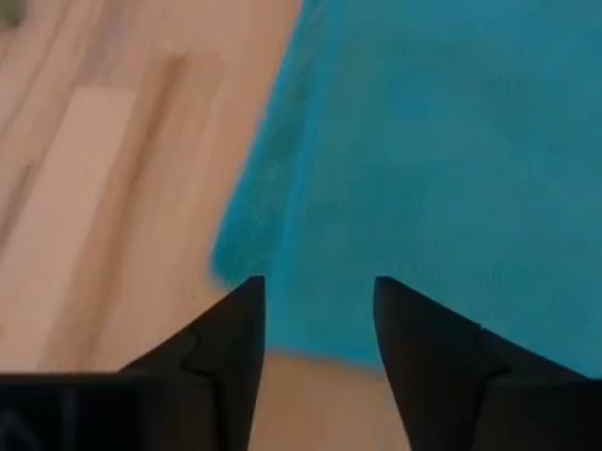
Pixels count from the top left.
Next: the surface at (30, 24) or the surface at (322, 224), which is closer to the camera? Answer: surface at (322, 224)
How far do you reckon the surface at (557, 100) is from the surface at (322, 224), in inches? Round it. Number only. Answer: 5
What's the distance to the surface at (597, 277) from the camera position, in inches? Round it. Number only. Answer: 6
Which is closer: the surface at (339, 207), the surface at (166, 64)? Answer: surface at (339, 207)
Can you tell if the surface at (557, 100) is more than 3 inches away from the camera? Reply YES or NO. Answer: YES
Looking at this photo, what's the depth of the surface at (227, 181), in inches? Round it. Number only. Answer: 8
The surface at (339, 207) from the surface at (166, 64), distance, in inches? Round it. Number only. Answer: 5
